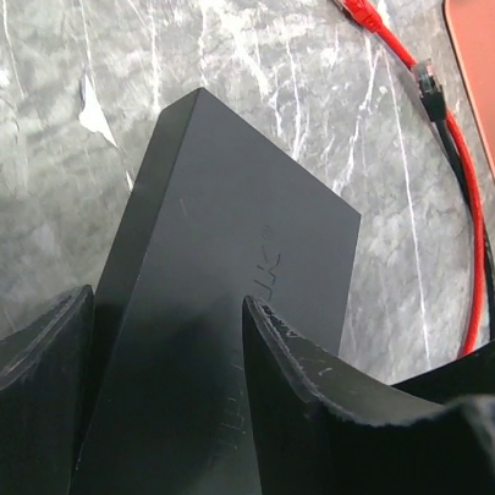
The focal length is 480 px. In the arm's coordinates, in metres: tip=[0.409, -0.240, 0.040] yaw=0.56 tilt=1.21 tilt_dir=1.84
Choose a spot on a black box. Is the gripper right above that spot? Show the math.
Black box: at (229, 221)
Going straight down, the gripper lands at: (171, 305)
Gap right in the picture ≈ 0.021 m
Gap up in the picture ≈ 0.030 m
Picture right, in the arm's axes = (cos(yaw), sin(yaw)) = (cos(0.56), sin(0.56)) = (0.847, 0.531)
Picture up, in the arm's axes = (-sin(yaw), cos(yaw)) = (-0.531, 0.847)
Move = gap right * picture right + gap up * picture up = 0.021 * (0.847, 0.531) + 0.030 * (-0.531, 0.847) = (0.002, 0.037) m
New position = tip + move = (0.409, -0.240) + (0.002, 0.037) = (0.411, -0.203) m
Distance to move = sqrt(0.002^2 + 0.037^2) = 0.037 m
Lined up (within 0.02 m)? 0.037 >= 0.02, so no
